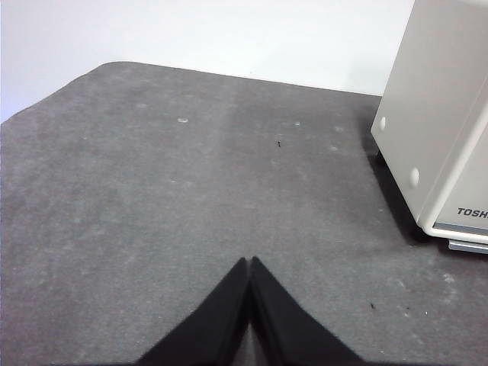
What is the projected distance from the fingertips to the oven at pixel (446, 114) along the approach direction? 0.180 m.
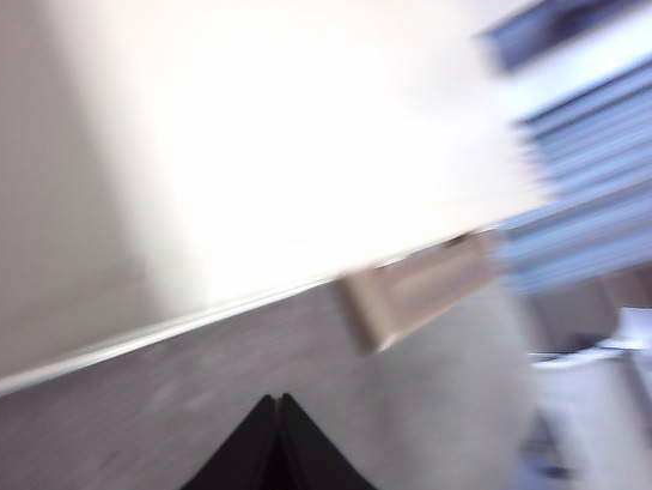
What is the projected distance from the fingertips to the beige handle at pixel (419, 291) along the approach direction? 0.079 m.
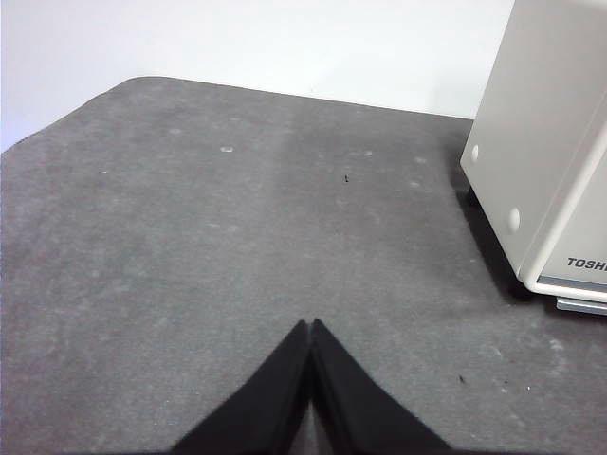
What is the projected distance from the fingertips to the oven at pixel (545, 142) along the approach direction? 0.192 m.
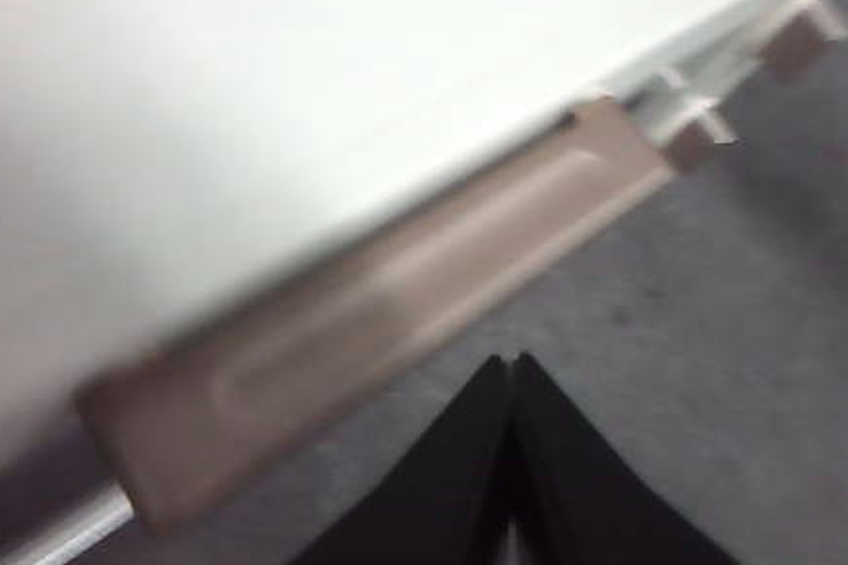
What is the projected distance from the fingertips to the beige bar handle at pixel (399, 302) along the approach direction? 0.050 m.
